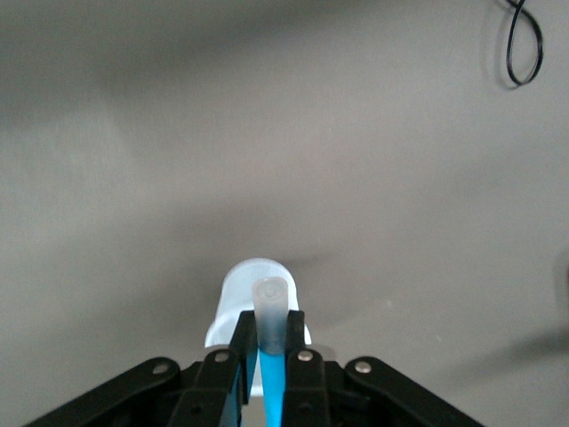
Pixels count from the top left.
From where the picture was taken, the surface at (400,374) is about 106 mm away.
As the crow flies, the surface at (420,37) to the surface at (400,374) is 332 mm.
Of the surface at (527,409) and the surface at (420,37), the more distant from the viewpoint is the surface at (527,409).
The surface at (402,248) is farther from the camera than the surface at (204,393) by 298 mm.
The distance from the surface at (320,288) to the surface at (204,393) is 308 mm.
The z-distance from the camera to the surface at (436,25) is 331 mm.
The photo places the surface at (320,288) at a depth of 392 mm.
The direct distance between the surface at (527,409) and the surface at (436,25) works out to 512 mm.
